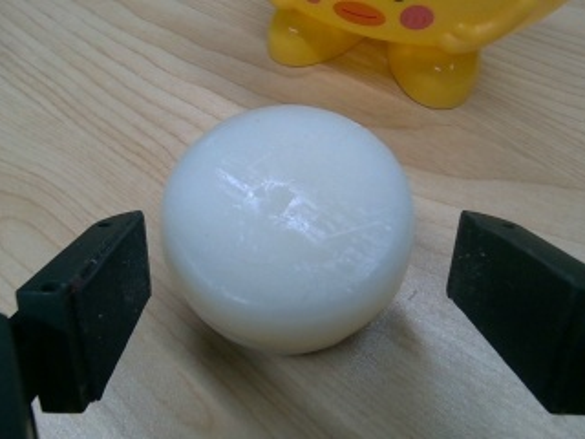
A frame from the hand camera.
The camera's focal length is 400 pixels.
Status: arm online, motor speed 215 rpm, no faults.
Q: Width across the ball at 287,224, please. A rough figure will do.
A: 6 cm
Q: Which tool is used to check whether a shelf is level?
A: A spirit level
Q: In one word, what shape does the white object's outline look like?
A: Round
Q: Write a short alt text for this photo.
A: A smooth white rounded object sits on a wooden surface between two dark gripper fingers.
Q: Give me the depth of the ball at 287,224. A rough figure will do.
A: 9 cm
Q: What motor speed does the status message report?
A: The reported motor speed is 215 rpm.
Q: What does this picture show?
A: It shows a shiny white rounded object on a light wood-grain surface, with black gripper fingers on either side and part of a yellow toy-like figure behind it.
